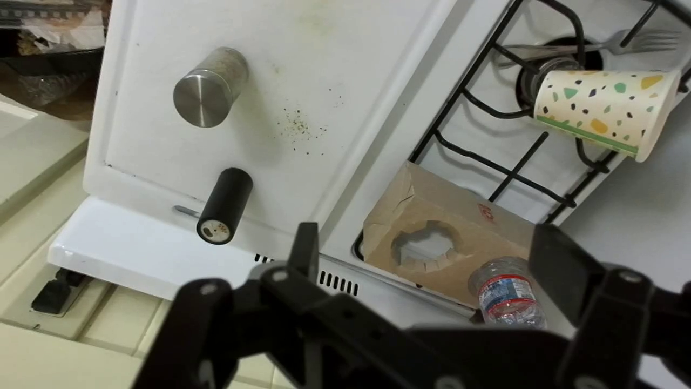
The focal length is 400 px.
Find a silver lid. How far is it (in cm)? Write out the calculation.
Location: (200, 100)
Edge pixels: (183, 118), (222, 79)
Apparent size = sqrt((222 - 183)^2 + (118 - 79)^2) = 55 px
Physical size ≈ 4.7 cm
Depth = focal length * physical size / apparent size = 400 * 4.7 / 55 = 34.2 cm
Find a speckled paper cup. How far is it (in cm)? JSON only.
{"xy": [598, 111], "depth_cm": 38.5}
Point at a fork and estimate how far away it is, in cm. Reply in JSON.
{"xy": [645, 43], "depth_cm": 43.6}
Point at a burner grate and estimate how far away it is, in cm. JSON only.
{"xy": [512, 175], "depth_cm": 50.2}
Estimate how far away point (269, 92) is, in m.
0.42
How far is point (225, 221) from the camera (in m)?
0.40
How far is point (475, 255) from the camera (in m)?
0.46
